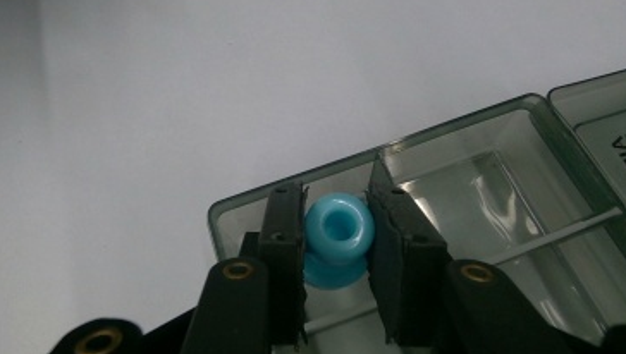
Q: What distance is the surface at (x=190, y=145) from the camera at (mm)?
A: approximately 188 millimetres
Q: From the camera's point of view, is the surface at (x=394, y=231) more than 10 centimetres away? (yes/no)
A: no
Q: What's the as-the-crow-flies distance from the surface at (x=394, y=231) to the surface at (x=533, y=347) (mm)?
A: approximately 33 millimetres
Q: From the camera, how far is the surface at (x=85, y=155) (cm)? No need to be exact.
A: approximately 19 centimetres
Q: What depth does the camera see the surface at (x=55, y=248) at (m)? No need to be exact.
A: approximately 0.17 metres
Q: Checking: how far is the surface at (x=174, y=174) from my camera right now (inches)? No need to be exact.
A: approximately 7 inches
